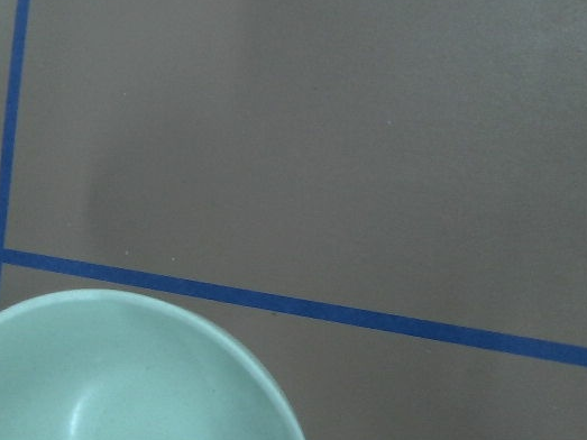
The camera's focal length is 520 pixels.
Query: Is distance camera to the point at (280,357) smaller than 13 cm?
Result: no
Query: For this image, determine the depth of the point at (131,361). Report lengths in centimetres. Tell me briefly.
Result: Depth: 19.4 cm.
Query: In this image, is the point at (183,419) over 10 cm away from the camera?
Result: yes
Query: Depth reading at the point at (264,430) (centimetres)? Tell me briefly.
Result: 18.7 cm.
Query: Range to the point at (411,227) (centimetres)? Tell me briefly.
Result: 29.5 cm.
Query: Give me the range from the camera to the point at (321,324). Report lengths in centimetres. Answer in a sentence.
Result: It's 30.3 cm away.
